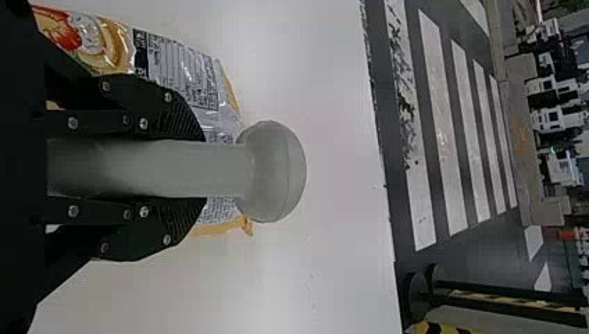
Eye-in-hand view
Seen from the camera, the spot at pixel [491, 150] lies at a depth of 4.38 metres.
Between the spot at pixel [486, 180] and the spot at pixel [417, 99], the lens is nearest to the spot at pixel [417, 99].
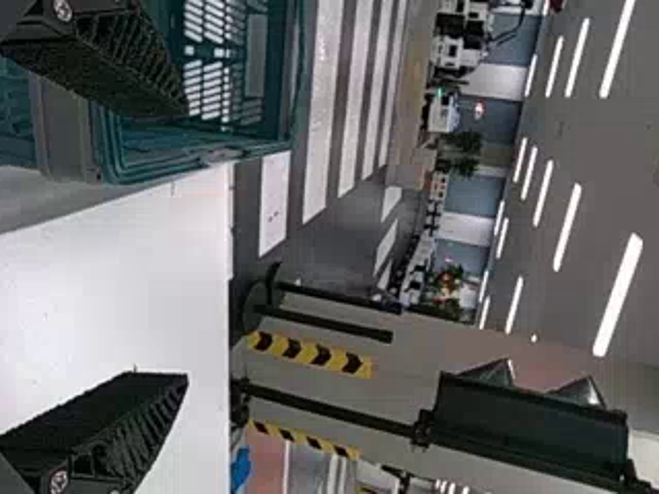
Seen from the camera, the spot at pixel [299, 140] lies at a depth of 3.07 metres.
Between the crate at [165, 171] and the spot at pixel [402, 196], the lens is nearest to the crate at [165, 171].
